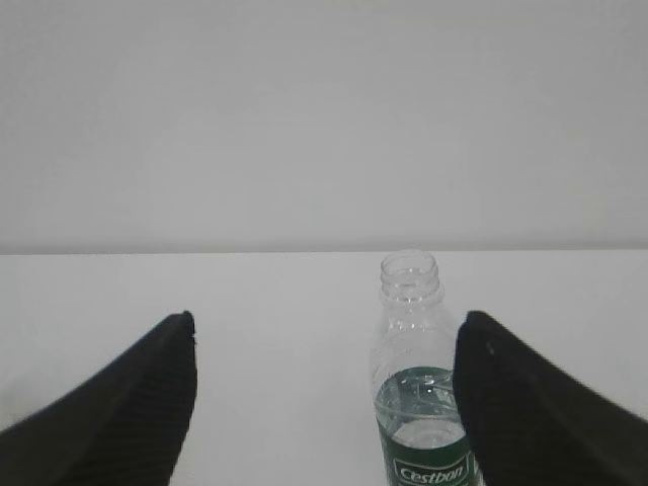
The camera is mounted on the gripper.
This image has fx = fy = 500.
> Report the depth value at the surface at (434, 348).
265 mm.
> how much behind the surface at (145, 385) is the surface at (259, 436)
302 mm.
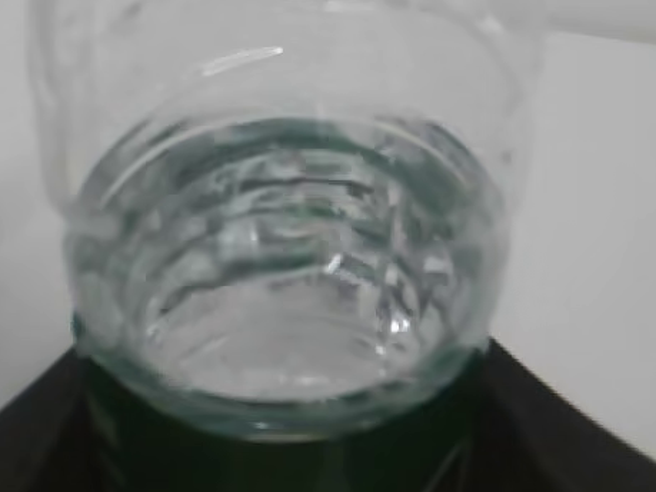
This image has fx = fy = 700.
> Report the depth value at the surface at (635, 190).
363 mm.
> how much behind the surface at (93, 464) is the surface at (143, 15)
368 mm.
